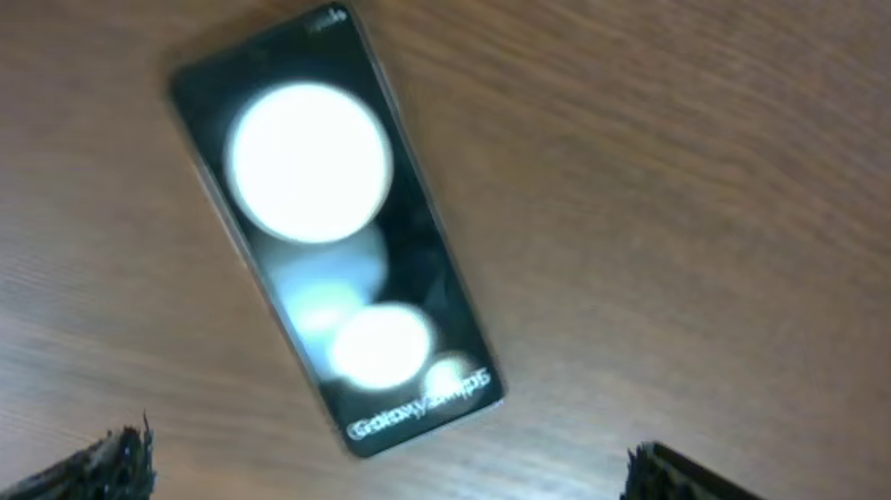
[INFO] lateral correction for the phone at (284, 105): Left
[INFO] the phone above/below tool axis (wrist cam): Up: 5 centimetres
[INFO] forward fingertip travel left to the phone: 12 centimetres
